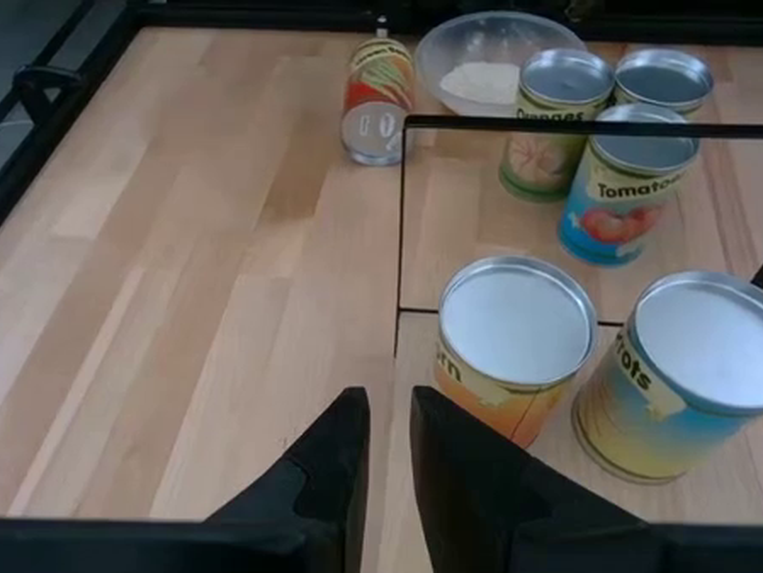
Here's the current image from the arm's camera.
**how far to strafe and how far to raise or lower to aim at the silver-topped can near 663,77**
Right: 0.232m / up: 0.080m

**Please report the distance between the fingertips and the silver lid near 724,340.**
0.199m

**how much further forward from the jaw tips to the silver-topped can near 663,77**
0.343m

